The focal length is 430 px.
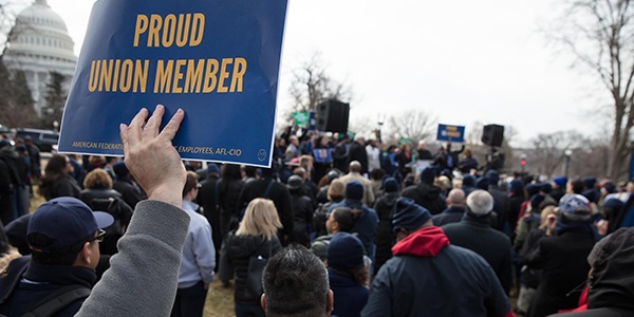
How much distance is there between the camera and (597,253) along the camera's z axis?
2195 millimetres

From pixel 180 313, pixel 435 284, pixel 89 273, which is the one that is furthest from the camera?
pixel 180 313

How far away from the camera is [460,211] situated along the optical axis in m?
5.18

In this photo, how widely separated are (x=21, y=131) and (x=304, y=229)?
1302 inches

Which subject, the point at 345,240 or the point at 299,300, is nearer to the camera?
the point at 299,300

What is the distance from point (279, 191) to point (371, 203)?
6.89 feet

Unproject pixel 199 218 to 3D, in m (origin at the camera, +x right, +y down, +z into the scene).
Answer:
(-1.12, 0.57, 4.11)

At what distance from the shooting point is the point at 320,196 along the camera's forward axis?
7.35 metres

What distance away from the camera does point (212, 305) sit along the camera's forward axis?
6059mm

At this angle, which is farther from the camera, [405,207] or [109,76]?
[405,207]

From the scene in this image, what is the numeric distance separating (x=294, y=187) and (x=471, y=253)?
12.7 ft

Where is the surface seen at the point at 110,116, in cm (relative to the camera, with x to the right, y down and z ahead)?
(-81, -16, 170)

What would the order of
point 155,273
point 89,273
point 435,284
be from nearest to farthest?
point 155,273
point 89,273
point 435,284

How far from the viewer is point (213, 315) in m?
5.77

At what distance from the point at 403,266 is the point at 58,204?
6.91 ft

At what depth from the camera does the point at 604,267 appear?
206 cm

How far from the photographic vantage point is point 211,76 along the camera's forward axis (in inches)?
62.8

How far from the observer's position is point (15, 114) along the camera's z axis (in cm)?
3053

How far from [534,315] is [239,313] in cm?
290

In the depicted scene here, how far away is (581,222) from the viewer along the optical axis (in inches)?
161

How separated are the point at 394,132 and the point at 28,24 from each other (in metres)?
57.3

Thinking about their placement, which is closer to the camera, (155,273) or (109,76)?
(155,273)

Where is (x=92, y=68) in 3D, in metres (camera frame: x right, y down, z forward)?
(-0.91, -0.37, 1.75)
